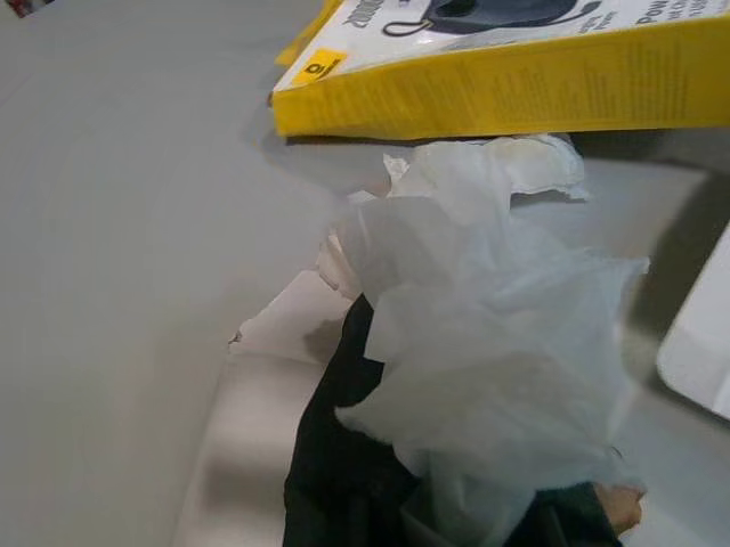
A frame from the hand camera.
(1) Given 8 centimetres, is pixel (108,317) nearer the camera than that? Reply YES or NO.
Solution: NO
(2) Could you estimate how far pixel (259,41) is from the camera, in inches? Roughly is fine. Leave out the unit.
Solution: 10
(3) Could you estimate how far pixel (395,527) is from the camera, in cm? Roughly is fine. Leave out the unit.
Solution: 6
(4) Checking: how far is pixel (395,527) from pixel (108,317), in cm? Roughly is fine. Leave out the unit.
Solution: 15
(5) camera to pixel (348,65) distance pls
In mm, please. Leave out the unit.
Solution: 188
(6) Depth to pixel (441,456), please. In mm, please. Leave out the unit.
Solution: 61
